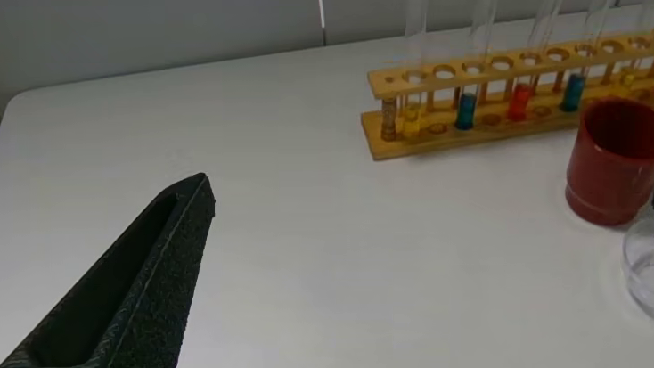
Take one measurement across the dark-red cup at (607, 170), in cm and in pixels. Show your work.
True span ~ 11.2 cm
Opposite edges: (582, 218), (643, 104)
Span in the image = sqrt((643 - 582)**2 + (218 - 104)**2) = 129 px
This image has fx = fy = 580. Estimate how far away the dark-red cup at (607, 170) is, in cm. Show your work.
Distance = focal length * true span / span in the image = 580 * 11.2 / 129 = 50.4 cm
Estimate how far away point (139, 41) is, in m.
0.69
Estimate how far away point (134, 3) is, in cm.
65.4
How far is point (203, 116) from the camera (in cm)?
62.1
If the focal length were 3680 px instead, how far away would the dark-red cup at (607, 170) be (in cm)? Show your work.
Distance = focal length * true span / span in the image = 3680 * 11.2 / 129 = 319.5 cm
